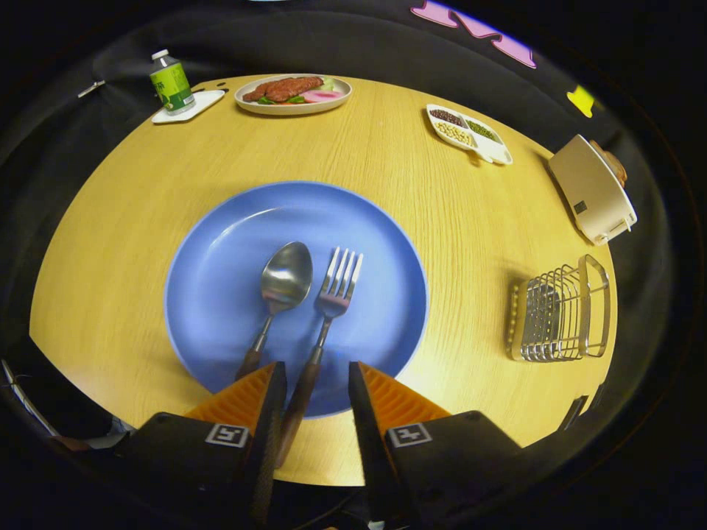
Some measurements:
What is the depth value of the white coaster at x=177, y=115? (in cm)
28.4
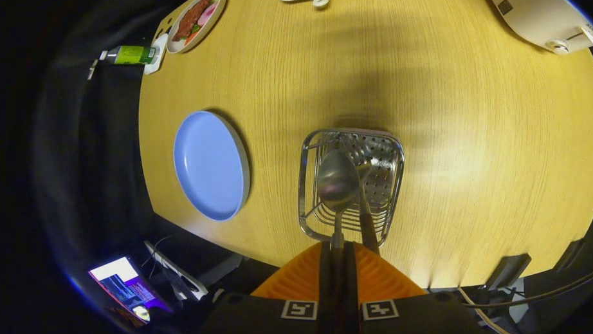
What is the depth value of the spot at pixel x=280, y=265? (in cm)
35.9
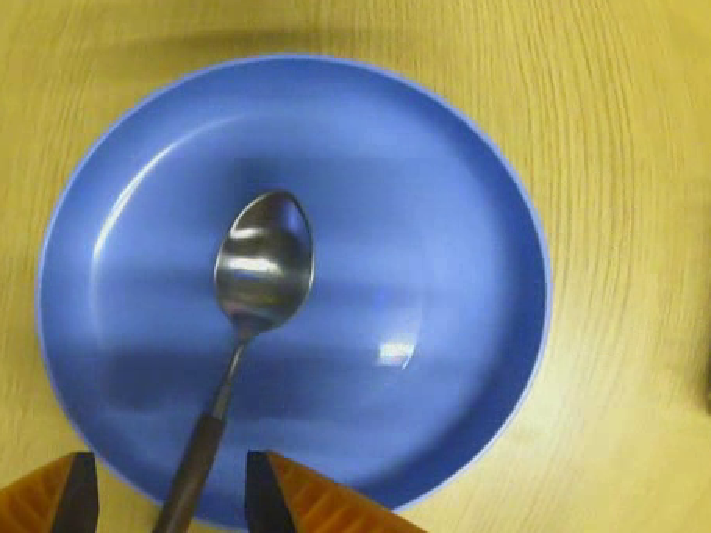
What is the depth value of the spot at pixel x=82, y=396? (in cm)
19.5
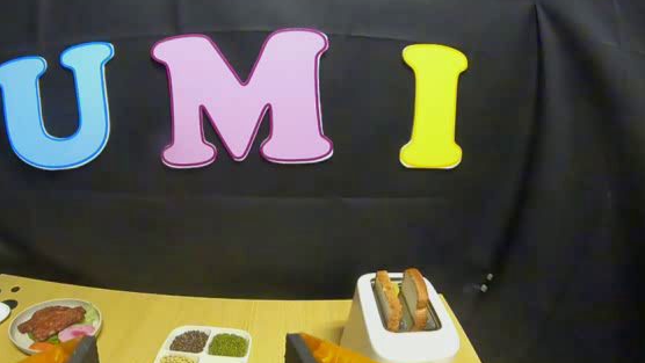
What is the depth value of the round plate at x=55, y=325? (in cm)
57.0
